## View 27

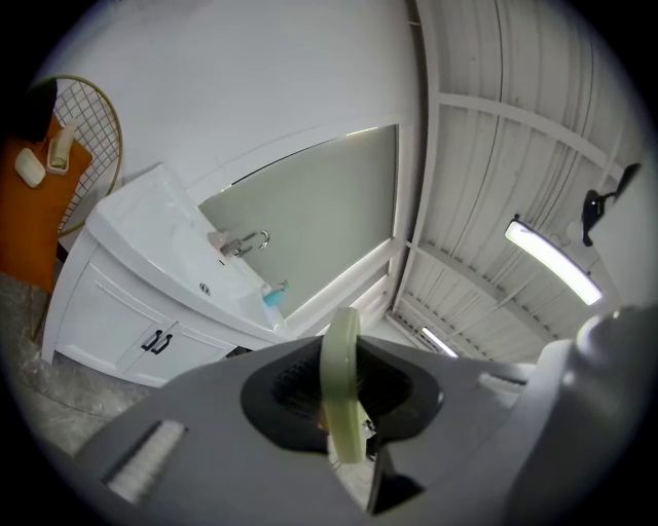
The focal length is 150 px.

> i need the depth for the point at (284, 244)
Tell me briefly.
Depth: 1.20 meters.
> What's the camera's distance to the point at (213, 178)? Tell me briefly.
0.57 meters.
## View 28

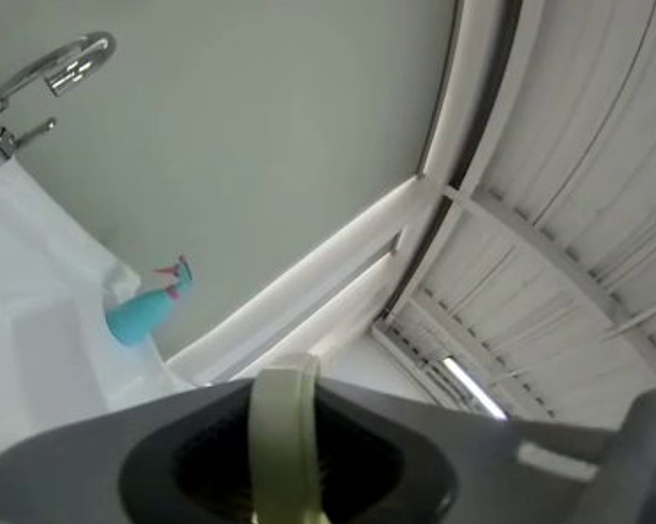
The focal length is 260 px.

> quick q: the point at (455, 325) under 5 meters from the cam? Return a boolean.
true
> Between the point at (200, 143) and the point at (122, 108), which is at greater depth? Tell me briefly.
The point at (200, 143).
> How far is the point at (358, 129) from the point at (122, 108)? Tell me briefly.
approx 0.92 meters
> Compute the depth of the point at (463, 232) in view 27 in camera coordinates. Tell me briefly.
Approximately 1.60 meters.
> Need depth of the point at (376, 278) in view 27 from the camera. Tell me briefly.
2.95 meters, roughly.
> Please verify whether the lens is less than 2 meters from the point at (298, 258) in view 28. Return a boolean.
true
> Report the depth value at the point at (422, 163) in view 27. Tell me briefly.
That's 1.45 meters.
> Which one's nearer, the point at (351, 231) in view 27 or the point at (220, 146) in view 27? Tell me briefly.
Pretty sure it's the point at (220, 146) in view 27.
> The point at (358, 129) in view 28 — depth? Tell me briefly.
About 1.09 meters.
